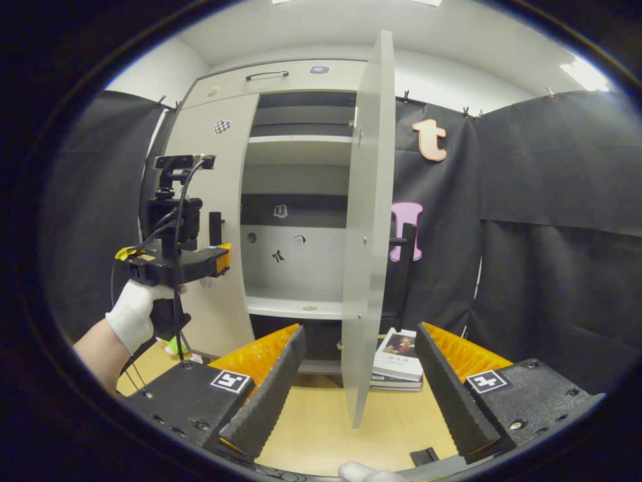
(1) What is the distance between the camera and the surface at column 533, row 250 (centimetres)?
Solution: 23.0 centimetres
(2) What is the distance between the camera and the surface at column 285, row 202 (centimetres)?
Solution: 30.6 centimetres
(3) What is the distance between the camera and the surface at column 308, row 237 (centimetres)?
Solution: 31.3 centimetres
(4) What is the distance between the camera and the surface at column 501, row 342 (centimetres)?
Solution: 27.5 centimetres
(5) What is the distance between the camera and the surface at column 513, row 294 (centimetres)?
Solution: 26.9 centimetres
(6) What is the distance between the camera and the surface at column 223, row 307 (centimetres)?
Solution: 17.2 centimetres
